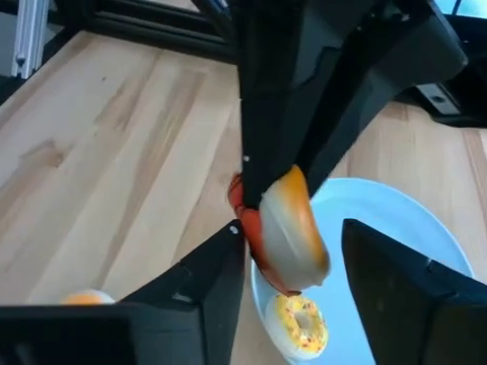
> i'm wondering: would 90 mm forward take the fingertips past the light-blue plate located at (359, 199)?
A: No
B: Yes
A
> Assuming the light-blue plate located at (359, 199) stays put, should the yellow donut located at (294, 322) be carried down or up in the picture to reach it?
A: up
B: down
A
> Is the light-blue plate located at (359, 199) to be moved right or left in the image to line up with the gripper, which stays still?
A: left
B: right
A
